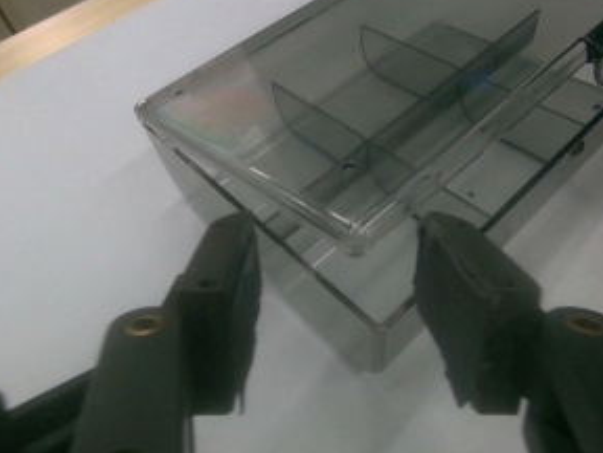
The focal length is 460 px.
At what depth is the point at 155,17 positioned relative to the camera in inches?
12.09

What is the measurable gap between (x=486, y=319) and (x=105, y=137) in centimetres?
22.5

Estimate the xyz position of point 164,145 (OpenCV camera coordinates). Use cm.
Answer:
(-5.1, -3.0, 16.6)

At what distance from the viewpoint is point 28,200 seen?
0.216 meters

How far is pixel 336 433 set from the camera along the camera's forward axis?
0.462 ft

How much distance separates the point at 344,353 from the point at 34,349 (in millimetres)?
116

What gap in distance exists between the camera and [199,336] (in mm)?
70

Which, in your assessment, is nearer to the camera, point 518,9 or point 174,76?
point 518,9

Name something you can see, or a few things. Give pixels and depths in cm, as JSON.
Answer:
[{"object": "box lid", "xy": [287, 105], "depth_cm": 20.7}]

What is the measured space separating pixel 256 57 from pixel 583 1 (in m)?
0.146

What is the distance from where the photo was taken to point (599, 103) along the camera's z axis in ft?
0.691

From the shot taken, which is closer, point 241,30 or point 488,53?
point 488,53

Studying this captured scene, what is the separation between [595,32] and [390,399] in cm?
11.9

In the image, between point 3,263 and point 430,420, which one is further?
point 3,263

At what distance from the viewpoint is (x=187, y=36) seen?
0.288m

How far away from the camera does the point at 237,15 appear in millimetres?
296

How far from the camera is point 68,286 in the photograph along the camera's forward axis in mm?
184

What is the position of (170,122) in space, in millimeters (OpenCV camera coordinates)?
(-52, -41, 180)
